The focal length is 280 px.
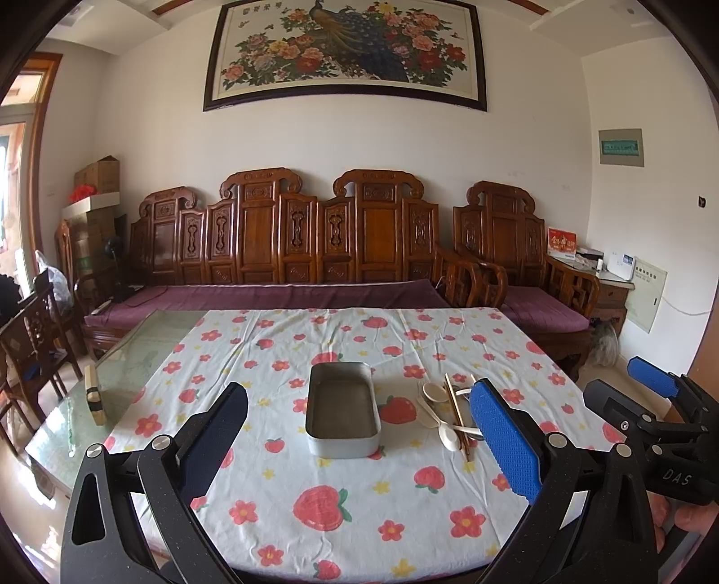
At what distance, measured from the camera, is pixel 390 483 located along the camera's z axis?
0.360 metres

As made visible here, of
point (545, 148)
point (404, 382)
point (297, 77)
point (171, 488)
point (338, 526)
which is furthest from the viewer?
point (545, 148)

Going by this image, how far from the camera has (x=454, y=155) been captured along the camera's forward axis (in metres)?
1.435

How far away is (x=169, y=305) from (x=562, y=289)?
2244 millimetres

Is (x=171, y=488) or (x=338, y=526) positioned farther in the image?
(x=338, y=526)

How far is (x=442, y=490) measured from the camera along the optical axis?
33.9 centimetres

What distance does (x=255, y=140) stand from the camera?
4.476ft

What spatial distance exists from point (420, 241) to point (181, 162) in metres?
1.639

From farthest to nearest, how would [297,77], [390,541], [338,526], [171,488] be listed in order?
[297,77]
[338,526]
[390,541]
[171,488]

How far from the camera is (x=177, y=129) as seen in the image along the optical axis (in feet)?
4.164

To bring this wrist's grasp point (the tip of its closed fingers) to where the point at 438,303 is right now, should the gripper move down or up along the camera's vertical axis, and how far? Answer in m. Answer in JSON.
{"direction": "up", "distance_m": 0.049}

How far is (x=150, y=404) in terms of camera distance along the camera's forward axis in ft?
1.502

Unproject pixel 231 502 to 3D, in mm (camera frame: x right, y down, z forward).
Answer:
(-190, 292, 302)

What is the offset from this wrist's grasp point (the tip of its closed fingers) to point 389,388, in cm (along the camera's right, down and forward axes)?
(6.7, 14.4, 44.6)

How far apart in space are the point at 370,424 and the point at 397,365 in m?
0.200

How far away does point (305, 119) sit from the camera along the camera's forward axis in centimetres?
133.7

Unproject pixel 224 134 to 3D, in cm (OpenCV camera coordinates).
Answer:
(-83.9, -106.9, 132.7)

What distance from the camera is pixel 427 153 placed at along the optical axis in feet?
4.708

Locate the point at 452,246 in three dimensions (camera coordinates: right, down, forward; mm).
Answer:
(576, -365, 1617)

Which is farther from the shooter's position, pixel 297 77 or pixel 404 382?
pixel 297 77

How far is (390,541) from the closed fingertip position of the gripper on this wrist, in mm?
312

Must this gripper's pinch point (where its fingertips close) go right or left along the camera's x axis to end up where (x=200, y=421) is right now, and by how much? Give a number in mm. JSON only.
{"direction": "left", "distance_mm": 55}

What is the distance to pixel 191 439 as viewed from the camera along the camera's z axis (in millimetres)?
68

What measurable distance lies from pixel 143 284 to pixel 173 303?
585 mm

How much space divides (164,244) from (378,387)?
5.607 ft

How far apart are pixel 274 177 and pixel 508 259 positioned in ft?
4.938

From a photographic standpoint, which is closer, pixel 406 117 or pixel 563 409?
pixel 563 409
